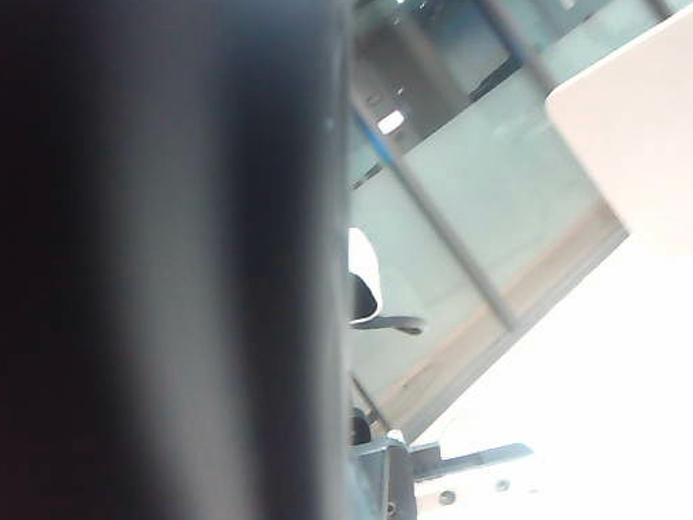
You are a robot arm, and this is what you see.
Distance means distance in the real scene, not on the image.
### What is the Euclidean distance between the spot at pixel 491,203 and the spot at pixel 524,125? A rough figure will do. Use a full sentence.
From the spot at pixel 491,203 to the spot at pixel 524,125 it is 0.4 meters.

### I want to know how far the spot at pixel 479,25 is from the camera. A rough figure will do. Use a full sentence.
The camera sees the spot at pixel 479,25 at a depth of 2.9 meters.

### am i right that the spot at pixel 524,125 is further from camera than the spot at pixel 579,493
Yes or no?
Yes

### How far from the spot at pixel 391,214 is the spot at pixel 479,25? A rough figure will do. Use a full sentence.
Measured point to point, the spot at pixel 479,25 and the spot at pixel 391,214 are 1.0 meters apart.

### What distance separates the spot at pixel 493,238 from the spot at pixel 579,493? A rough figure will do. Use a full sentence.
As the crow flies, the spot at pixel 493,238 to the spot at pixel 579,493 is 2.4 meters.

